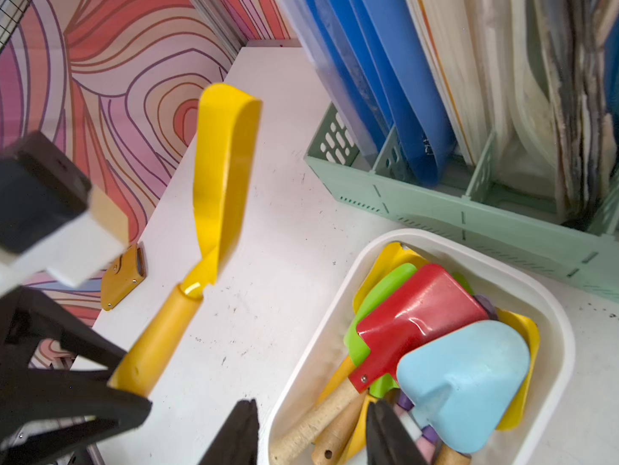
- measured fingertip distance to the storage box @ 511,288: 19.6 cm
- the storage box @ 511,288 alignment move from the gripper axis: right 14.8 cm, then down 3.2 cm
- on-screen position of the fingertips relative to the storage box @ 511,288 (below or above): below
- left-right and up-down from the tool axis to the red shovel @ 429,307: right 9.0 cm, then down 5.3 cm
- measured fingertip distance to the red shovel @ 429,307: 16.7 cm
